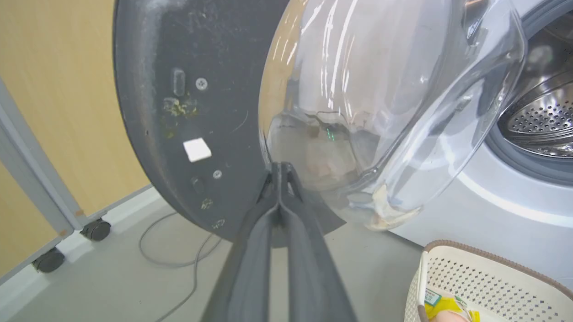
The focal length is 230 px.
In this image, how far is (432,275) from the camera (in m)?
0.518

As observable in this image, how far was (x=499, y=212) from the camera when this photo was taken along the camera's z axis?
45.8 centimetres

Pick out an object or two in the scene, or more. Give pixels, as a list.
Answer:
- washing machine door (177, 110)

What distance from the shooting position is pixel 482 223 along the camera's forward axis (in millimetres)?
488

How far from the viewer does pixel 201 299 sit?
53.1cm

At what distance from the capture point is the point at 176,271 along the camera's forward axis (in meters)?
0.589

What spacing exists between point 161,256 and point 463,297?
777mm

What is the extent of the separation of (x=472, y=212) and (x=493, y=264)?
109 millimetres

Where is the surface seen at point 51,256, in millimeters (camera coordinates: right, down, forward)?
(-689, 282, 616)

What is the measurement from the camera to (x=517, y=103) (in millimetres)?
388

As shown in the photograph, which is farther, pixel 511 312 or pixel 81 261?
pixel 81 261

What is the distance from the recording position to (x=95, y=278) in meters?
0.575

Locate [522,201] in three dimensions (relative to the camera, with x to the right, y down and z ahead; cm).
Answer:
(48.0, 8.4, 43.8)

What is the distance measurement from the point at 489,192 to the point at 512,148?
104 mm

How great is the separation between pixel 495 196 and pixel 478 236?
11.0 cm

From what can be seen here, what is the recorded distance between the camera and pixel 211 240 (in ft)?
2.193

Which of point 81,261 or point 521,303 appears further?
point 81,261
